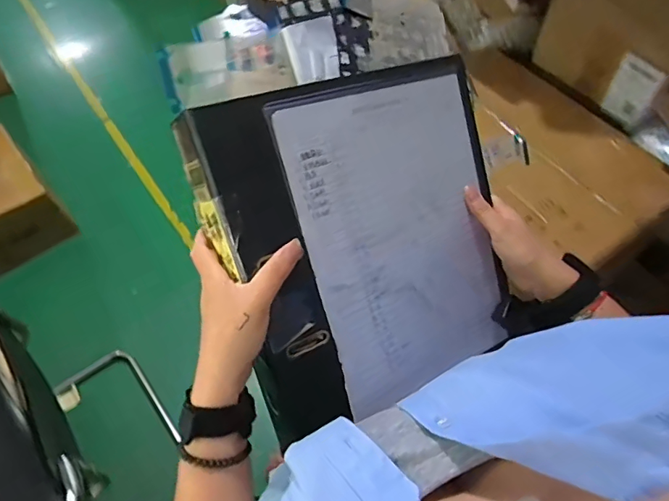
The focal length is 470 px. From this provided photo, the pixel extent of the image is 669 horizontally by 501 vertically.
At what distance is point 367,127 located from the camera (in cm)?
42.5

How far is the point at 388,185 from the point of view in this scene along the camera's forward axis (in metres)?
0.44

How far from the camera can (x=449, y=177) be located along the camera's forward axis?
479mm

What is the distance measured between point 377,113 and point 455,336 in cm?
24.3

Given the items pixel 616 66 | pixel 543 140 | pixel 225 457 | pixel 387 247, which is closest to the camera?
pixel 225 457

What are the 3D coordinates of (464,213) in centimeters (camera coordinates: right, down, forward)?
(13.9, -4.0, 49.7)

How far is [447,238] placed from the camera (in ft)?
1.60

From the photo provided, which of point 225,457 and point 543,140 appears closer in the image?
point 225,457

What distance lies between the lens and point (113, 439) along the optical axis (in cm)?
145.7

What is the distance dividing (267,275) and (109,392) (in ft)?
4.38

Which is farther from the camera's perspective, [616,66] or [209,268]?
[616,66]

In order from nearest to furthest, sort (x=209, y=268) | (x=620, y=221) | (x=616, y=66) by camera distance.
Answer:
(x=209, y=268), (x=620, y=221), (x=616, y=66)

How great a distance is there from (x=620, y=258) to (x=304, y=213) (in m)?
0.73

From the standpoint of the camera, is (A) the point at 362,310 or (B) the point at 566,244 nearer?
(A) the point at 362,310

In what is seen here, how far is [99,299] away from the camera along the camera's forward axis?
1.65 metres

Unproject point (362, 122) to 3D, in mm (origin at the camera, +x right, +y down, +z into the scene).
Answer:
(25, -114, 422)

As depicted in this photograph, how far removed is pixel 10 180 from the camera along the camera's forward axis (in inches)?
59.99

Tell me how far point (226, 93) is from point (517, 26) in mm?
803

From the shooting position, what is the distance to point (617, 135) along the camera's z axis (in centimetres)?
77.7

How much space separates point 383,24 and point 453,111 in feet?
0.36

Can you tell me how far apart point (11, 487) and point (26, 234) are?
871 mm

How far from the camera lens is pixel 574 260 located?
0.46 meters

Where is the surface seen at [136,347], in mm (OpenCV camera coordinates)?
(-692, 340, 1695)
